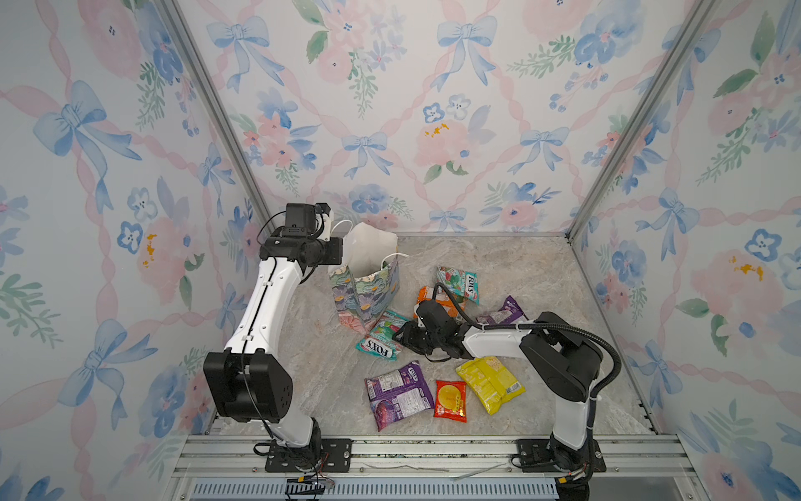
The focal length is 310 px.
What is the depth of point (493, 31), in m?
0.766
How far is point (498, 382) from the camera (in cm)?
84.3
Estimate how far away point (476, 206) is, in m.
1.176
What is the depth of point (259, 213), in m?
1.144
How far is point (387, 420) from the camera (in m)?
0.788
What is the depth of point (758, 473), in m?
0.602
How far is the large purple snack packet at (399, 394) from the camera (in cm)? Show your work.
Opposite edges: (391, 371), (407, 417)
Physical size: about 12.2 cm
Size in pixels = sqrt((407 - 391)^2 + (417 - 371)^2) = 49 px
Depth = focal length * physical size / size in pixels = 310 * 12.2 / 49 = 77.2 cm
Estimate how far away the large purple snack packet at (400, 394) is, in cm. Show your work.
Opposite edges: (371, 404), (429, 385)
Physical size: about 16.4 cm
Size in pixels = sqrt((429 - 371)^2 + (404 - 385)^2) = 61 px
Depth = focal length * physical size / size in pixels = 310 * 16.4 / 61 = 83.3 cm
